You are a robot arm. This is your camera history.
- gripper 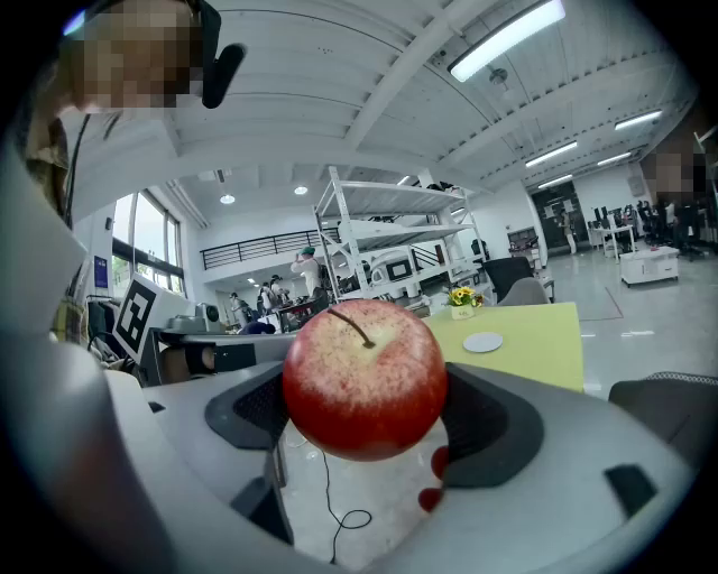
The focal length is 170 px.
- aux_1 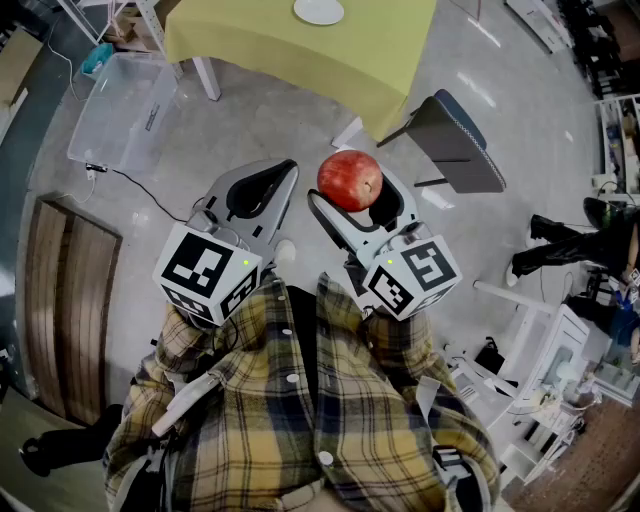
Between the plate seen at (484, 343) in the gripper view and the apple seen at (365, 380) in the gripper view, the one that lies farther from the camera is the plate.
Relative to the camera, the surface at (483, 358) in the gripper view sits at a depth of 0.476 metres.
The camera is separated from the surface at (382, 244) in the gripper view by 1.867 metres.
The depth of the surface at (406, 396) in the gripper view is 0.053 metres.
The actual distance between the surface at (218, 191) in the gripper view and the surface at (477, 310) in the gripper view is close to 7.118 metres.
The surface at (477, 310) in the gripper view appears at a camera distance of 0.920 metres.
